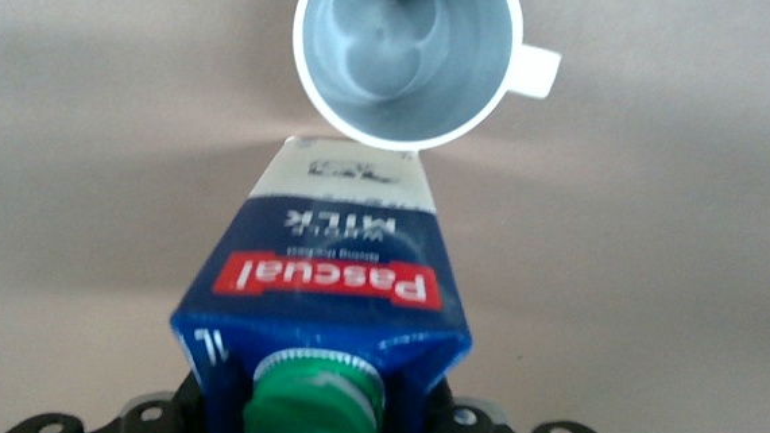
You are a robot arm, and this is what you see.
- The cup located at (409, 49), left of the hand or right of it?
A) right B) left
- A)
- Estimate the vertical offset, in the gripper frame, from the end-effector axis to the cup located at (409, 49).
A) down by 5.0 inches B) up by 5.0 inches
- B)
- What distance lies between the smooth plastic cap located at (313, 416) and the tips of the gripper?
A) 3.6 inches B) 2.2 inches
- B)
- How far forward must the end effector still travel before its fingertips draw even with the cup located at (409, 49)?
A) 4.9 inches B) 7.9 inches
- A)
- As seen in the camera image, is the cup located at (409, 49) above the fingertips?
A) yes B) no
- A)
